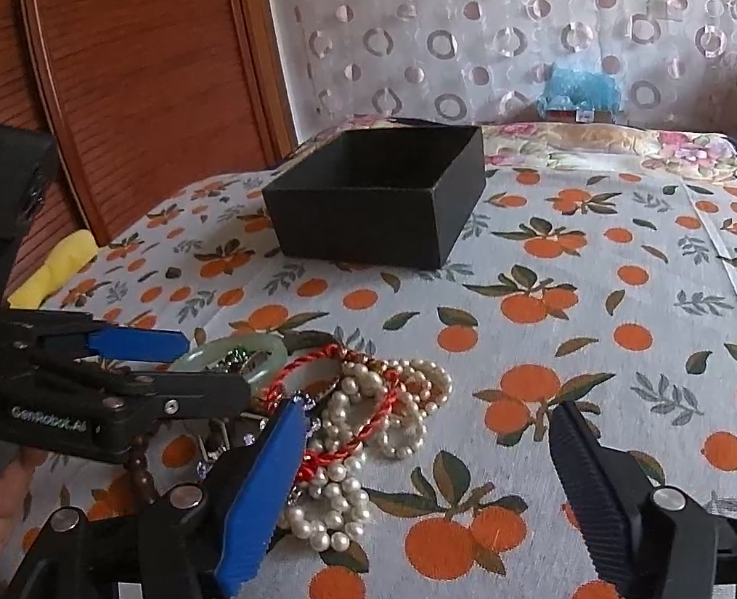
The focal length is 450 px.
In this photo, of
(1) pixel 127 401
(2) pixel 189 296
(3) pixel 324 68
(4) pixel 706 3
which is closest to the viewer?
(1) pixel 127 401

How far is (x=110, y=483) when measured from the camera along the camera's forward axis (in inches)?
7.58

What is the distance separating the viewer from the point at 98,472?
200mm

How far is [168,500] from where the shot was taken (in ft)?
0.24

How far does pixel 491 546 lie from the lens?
14.0cm

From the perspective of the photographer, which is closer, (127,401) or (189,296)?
(127,401)

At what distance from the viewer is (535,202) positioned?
33.1 centimetres

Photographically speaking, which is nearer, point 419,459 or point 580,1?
point 419,459

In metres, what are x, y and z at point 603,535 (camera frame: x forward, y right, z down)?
(0.068, 0.043, 0.046)

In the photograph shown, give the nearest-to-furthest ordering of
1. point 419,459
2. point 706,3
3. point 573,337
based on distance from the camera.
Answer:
1. point 419,459
2. point 573,337
3. point 706,3

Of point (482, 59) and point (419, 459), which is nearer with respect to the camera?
point (419, 459)

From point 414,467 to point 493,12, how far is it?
6.804ft

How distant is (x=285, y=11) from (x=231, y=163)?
130.2 centimetres

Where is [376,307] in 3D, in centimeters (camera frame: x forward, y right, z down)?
(26.5, 0.5, 0.5)

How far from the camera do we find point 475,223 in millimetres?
320

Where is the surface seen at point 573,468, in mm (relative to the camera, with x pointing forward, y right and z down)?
(88, 45, 38)

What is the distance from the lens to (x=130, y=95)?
891mm

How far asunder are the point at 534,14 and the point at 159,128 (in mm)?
1621

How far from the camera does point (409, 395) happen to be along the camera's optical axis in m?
0.20

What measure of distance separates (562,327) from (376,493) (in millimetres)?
128

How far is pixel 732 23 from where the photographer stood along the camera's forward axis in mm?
1154

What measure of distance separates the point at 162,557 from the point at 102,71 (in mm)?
1101

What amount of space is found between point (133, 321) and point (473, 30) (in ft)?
6.57
